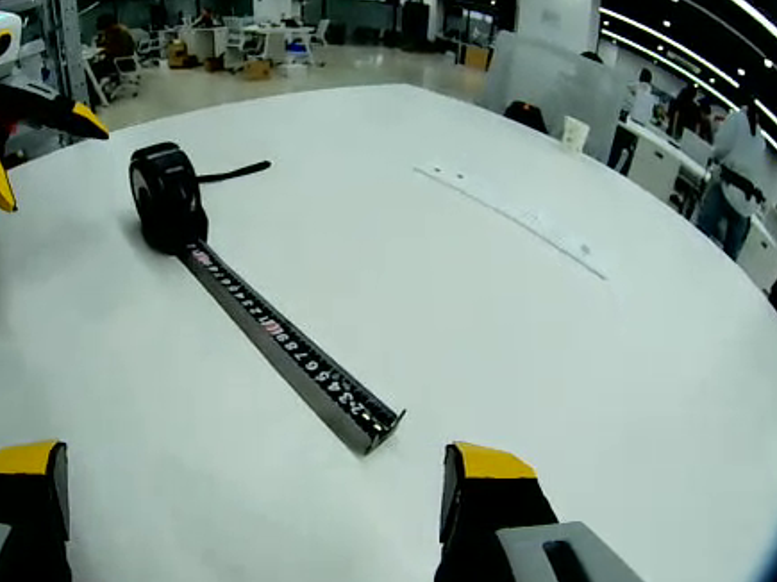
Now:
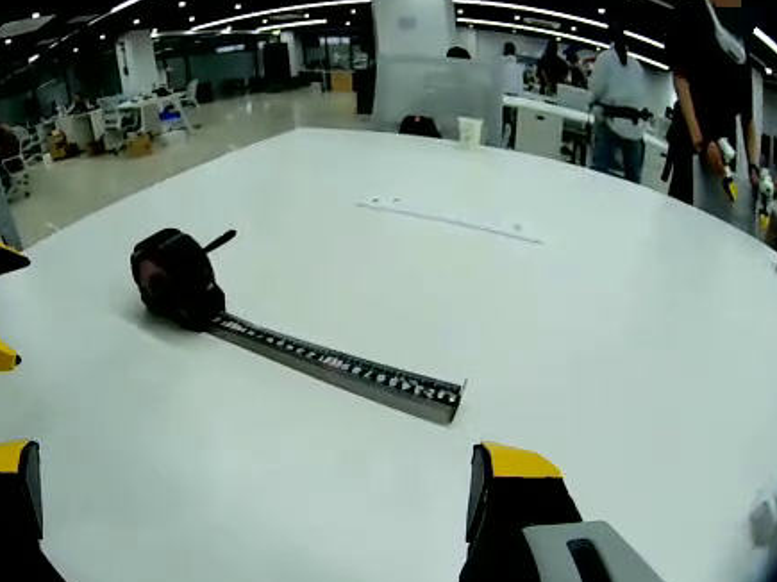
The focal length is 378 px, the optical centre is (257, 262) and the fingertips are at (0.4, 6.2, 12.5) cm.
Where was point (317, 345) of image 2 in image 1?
[268, 302]
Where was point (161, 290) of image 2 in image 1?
[148, 202]
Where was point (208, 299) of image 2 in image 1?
[189, 222]
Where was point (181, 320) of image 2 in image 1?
[154, 237]
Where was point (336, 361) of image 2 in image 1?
[277, 327]
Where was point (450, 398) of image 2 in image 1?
[377, 424]
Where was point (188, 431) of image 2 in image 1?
[105, 345]
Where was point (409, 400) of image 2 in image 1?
[331, 406]
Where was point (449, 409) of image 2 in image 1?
[367, 437]
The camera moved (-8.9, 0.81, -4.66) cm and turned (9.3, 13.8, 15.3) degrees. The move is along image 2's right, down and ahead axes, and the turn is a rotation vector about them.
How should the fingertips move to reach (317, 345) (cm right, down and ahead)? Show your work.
In image 1: (268, 302)
Lens distortion: small
Without the rotation = (268, 302) rotated by (-9.3, -13.8, -15.3) degrees = (195, 375)
Shift in x = 195 - 317 = -122 px
Pixels from centre = 195 - 257 = -62 px
Depth = (focal length * move right - pixels from centre * move ahead) / shift = (378 * (-8.9) - (-62) * (-4.66)) / (-122) = (-3364.2 - 288.92) / (-122) = -3653.12 / (-122) = 29.9 cm
Right of the camera = (x - centre x) * depth / focal length = (317 - 257) * 29.9 / 378 = 4.7 cm
Down from the camera = (y - centre y) * depth / focal length = (345 - 262) * 29.9 / 378 = 6.6 cm
Offset = (right, down, depth) - fingertips = (4.7, 6.6, 29.9) - (0.4, 6.2, 12.5) = (4.3, 0.4, 17.4) cm
Between the fingers? no
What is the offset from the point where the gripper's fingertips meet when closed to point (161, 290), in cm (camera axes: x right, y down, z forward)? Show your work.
In image 1: (148, 202)
Lens distortion: small
Without the rotation = (148, 202) rotated by (-9.3, -13.8, -15.3) degrees = (37, 307)
Shift in x = 37 - 161 = -124 px
Pixels from centre = 37 - 257 = -220 px
Depth = (focal length * move right - pixels from centre * move ahead) / shift = (378 * (-8.9) - (-220) * (-4.66)) / (-124) = (-3364.2 - 1025.2) / (-124) = -4389.4 / (-124) = 35.4 cm
Right of the camera: about -9.2 cm
Down from the camera: about 2.6 cm
Offset = (right, down, depth) - fingertips = (-9.2, 2.6, 35.4) - (0.4, 6.2, 12.5) = (-9.6, -3.6, 22.9) cm
Between the fingers? no
